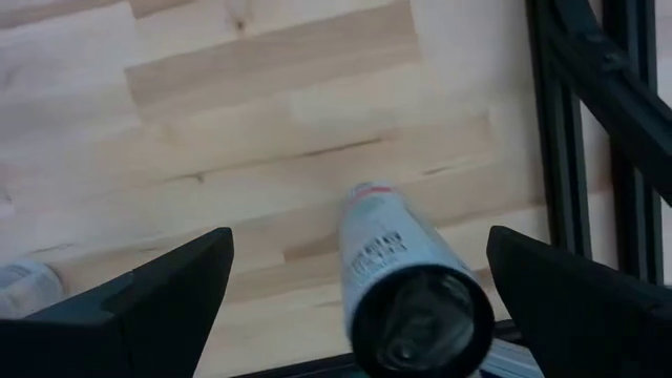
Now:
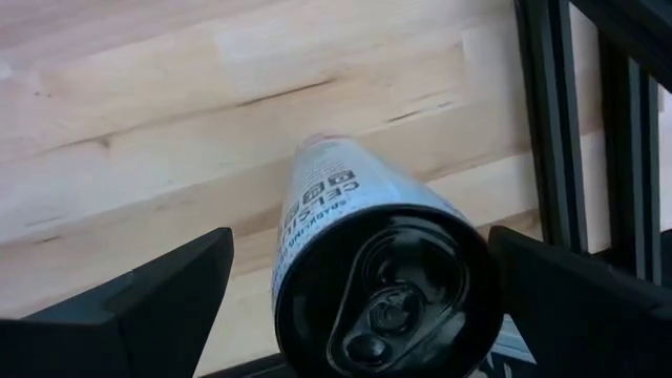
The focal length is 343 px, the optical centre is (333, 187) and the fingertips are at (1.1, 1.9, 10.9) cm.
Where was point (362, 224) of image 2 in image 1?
[406, 275]
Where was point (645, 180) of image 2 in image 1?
[648, 236]
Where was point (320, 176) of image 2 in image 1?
[375, 231]
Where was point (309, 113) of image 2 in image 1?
[360, 164]
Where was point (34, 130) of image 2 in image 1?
[150, 166]
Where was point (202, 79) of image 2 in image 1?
[277, 134]
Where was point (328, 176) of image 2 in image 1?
[382, 235]
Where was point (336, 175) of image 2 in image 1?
[388, 236]
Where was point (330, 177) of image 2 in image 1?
[384, 237]
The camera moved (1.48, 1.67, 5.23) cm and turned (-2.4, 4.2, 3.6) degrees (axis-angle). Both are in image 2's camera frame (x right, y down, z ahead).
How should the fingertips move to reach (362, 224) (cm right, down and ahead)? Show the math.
In image 1: (406, 275)
Lens distortion: small
With the camera's turn undone = (406, 275) rotated by (2.4, -4.2, -3.6) degrees = (384, 255)
Parallax in y = 255 - 224 = 31 px
Pixels from centre = 255 - 187 = 68 px
Depth = (focal length · move down - pixels from centre · move ahead) / parallax = (343 · 1.67 - 68 · 5.23) / 31 = (572.81 - 355.64) / 31 = 217.17 / 31 = 7.0 cm
Right of the camera = (x - centre x) · depth / focal length = (362 - 333) · 7.0 / 343 = 0.6 cm
Down from the camera = (y - centre y) · depth / focal length = (224 - 187) · 7.0 / 343 = 0.8 cm
From the fingertips = (right, down, depth) - fingertips = (0.6, 0.8, 7.0) - (1.1, 1.9, 10.9) = (-0.5, -1.1, -3.9) cm
Between the fingers? no
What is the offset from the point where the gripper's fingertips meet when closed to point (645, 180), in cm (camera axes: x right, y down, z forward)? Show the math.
In image 1: (648, 236)
Lens distortion: small
With the camera's turn undone = (648, 236) rotated by (2.4, -4.2, -3.6) degrees = (605, 201)
Parallax in x = 605 - 645 = -40 px
Pixels from centre = 605 - 333 = 272 px
Depth = (focal length · move right - pixels from centre · move ahead) / parallax = (343 · 1.48 - 272 · 5.23) / (-40) = (507.64 - 1422.56) / (-40) = -914.92 / (-40) = 22.9 cm
Right of the camera ≈ 21.2 cm
Down from the camera ≈ -0.5 cm
From the fingertips = (right, down, depth) - fingertips = (21.2, -0.5, 22.9) - (1.1, 1.9, 10.9) = (20.1, -2.4, 12.0) cm
Between the fingers? no
